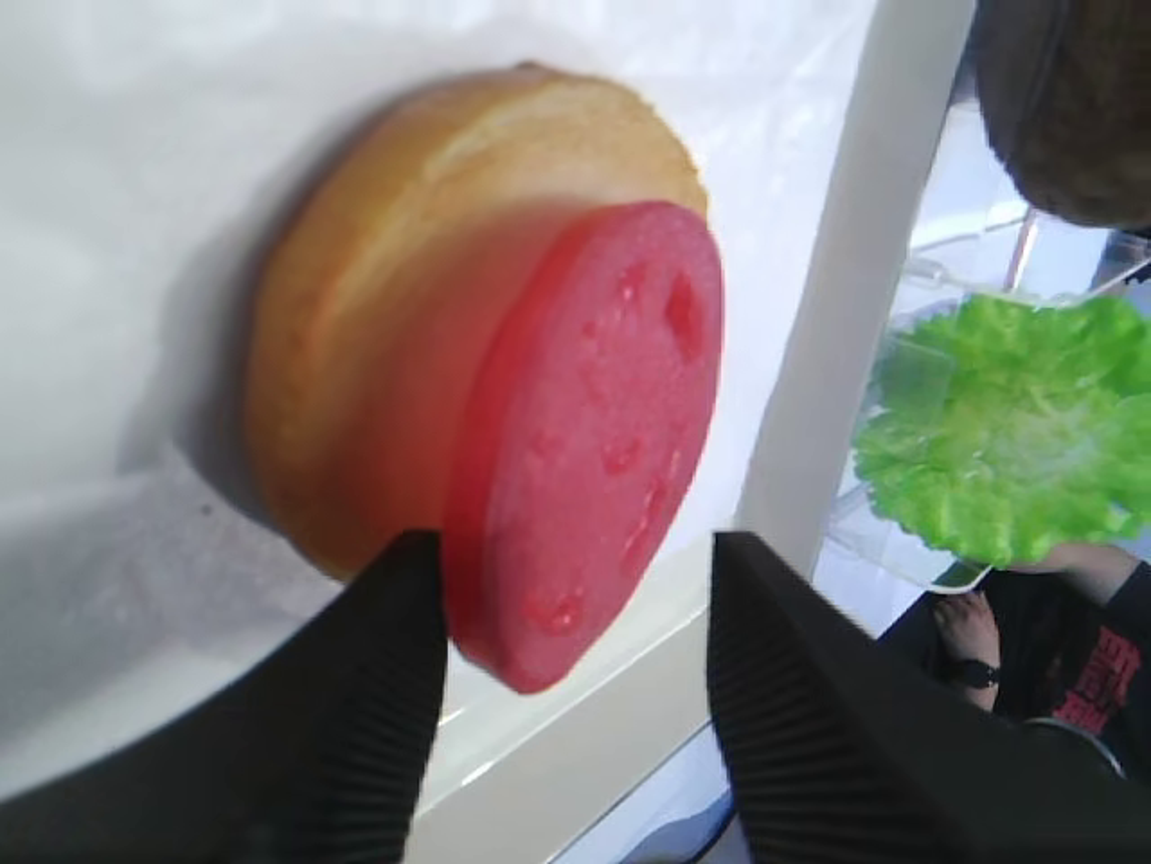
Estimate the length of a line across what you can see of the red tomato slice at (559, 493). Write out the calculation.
Actual size ~ 7.2 cm
Edges: (494, 672), (665, 204)
Apparent size = sqrt((665 - 494)**2 + (672 - 204)**2) = 498 px
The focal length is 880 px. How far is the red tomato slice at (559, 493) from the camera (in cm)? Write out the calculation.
Depth = focal length * actual size / apparent size = 880 * 7.2 / 498 = 12.7 cm
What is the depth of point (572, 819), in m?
0.22
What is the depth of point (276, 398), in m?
0.12
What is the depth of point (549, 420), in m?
0.12
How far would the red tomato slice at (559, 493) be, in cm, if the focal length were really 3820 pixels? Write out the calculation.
Depth = focal length * actual size / apparent size = 3820 * 7.2 / 498 = 55.2 cm
